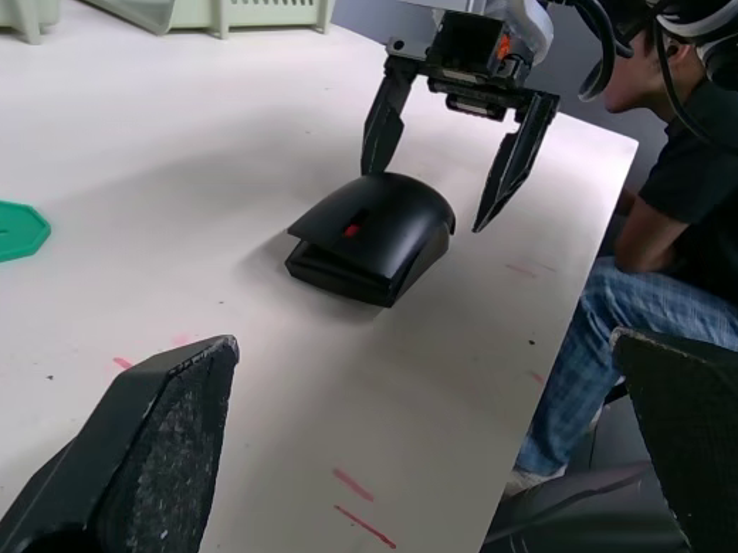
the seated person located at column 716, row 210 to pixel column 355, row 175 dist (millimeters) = 763
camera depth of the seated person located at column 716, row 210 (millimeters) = 885
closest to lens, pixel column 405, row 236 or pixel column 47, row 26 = pixel column 405, row 236
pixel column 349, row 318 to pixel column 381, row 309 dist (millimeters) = 18
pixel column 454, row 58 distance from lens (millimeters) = 297
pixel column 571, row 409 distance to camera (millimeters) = 1037
